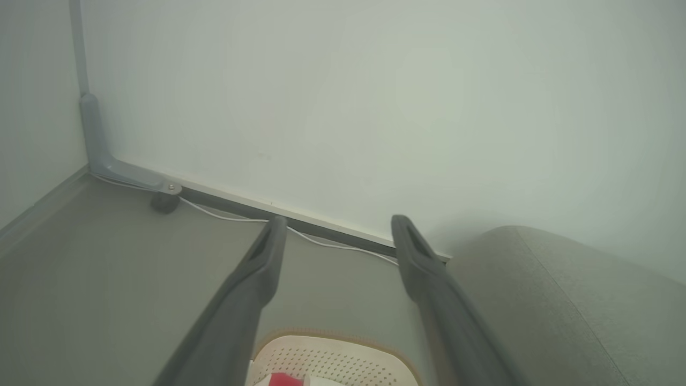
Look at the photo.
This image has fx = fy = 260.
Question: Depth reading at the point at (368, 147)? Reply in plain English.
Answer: That's 25.3 inches.

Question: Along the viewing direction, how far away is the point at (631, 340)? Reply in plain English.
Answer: Looks like 15.2 inches.

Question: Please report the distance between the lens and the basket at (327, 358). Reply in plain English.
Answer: 18.2 inches.

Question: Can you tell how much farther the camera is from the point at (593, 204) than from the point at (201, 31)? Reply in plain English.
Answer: Roughly 10.3 inches.

